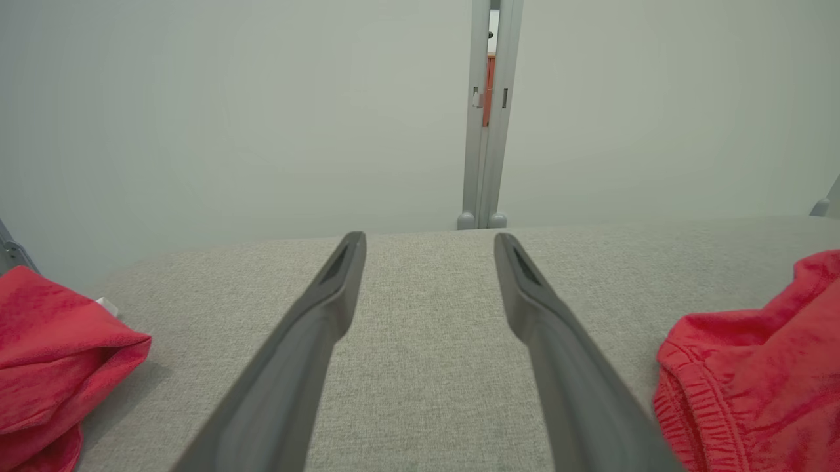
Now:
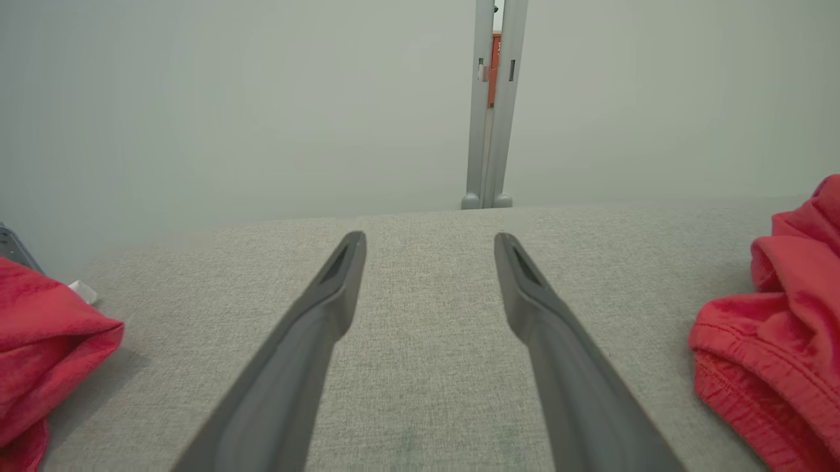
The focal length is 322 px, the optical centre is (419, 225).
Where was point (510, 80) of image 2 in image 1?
[503, 106]
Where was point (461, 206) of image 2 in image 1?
[456, 225]
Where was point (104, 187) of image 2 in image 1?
[113, 203]
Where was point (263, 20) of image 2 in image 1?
[272, 50]
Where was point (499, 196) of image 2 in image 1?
[493, 216]
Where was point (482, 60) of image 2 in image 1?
[476, 88]
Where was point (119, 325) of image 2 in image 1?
[147, 339]
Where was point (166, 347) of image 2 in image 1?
[186, 359]
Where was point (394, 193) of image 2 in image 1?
[393, 211]
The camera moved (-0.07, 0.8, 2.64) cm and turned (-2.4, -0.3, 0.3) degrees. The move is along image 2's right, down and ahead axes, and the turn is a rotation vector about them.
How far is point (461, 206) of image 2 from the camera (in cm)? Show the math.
In image 1: (456, 225)
Lens distortion: small
Corrected for the turn = (456, 225) rotated by (2.4, 0.3, -0.3) degrees = (458, 211)
Shift in y = 211 − 206 = 5 px, too small to triangulate
Estimated depth ≈ 70.6 cm
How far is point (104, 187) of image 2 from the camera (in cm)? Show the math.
In image 1: (113, 203)
Lens distortion: too large to triangulate
Estimated depth ≈ 61.9 cm
